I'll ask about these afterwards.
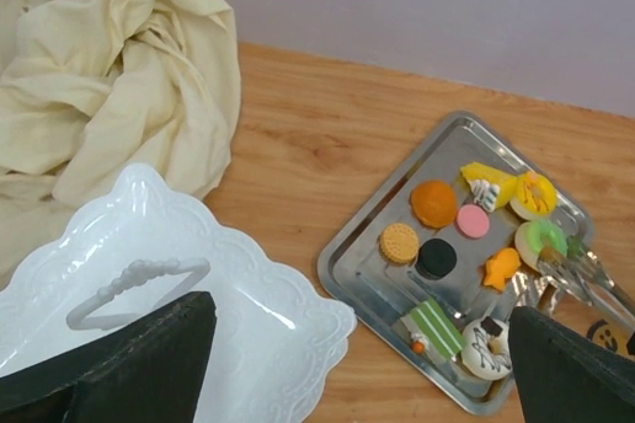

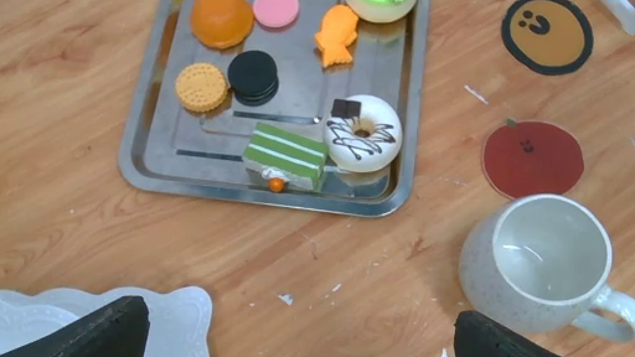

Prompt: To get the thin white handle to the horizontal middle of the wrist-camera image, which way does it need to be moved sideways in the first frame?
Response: Right

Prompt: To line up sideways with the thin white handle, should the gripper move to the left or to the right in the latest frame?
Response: Right

